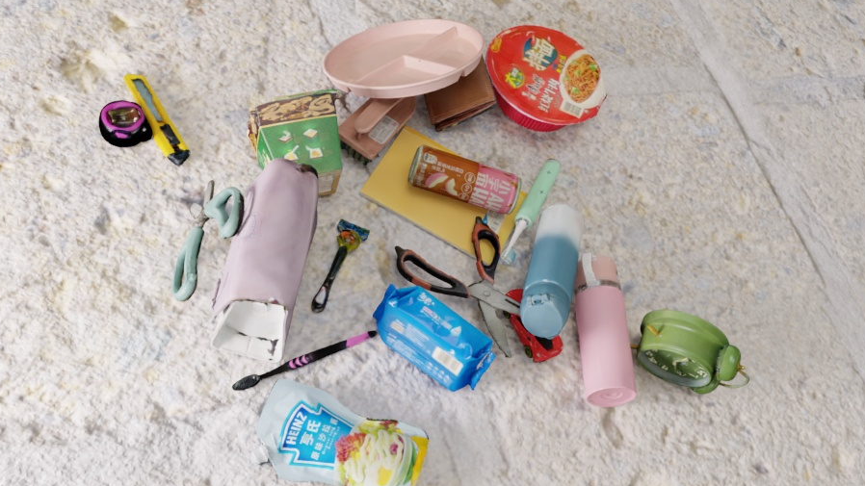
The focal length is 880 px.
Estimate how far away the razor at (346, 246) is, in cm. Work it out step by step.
Edge pixels: (349, 221), (318, 312)
Real size across the line of sight ≈ 12.1 cm
Size in pixels = √((349 - 318)² + (312 - 221)²) = 96 px
Distance from the camera = focal length · real size / size in pixels = 880 · 12.1 / 96 = 110.9 cm
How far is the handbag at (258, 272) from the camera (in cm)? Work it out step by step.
Edge pixels: (293, 161), (243, 356)
Real size across the line of sight ≈ 23.2 cm
Size in pixels = √((293 - 243)² + (356 - 161)²) = 201 px
Distance from the camera = focal length · real size / size in pixels = 880 · 23.2 / 201 = 101.6 cm
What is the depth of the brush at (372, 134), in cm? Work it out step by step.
Edge pixels: (415, 97), (359, 156)
Real size across the line of sight ≈ 11.3 cm
Size in pixels = √((415 - 359)² + (156 - 97)²) = 81 px
Distance from the camera = focal length · real size / size in pixels = 880 · 11.3 / 81 = 122.8 cm
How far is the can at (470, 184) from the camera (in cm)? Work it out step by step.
Edge pixels: (411, 163), (517, 197)
Real size across the line of sight ≈ 15.1 cm
Size in pixels = √((517 - 411)² + (197 - 163)²) = 111 px
Distance from the camera = focal length · real size / size in pixels = 880 · 15.1 / 111 = 119.7 cm
